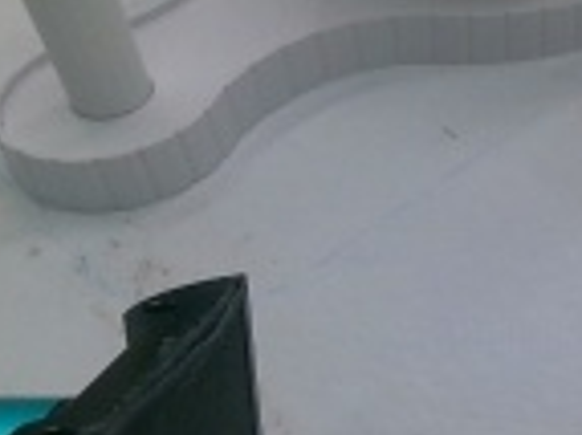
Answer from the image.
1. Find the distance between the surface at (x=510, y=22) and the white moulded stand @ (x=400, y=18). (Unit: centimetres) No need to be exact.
3 centimeters
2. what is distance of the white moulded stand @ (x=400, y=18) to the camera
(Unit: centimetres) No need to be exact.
25 centimeters
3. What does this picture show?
A dark gripper finger reaches over a pale, slightly marked surface, with a curvy-edged white base holding an upright post behind it.
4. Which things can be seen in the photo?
Black gripper finger, wavy-edged white base, upright post, pale surface, bit of teal
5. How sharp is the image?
The image is soft and blurry, with little fine detail.
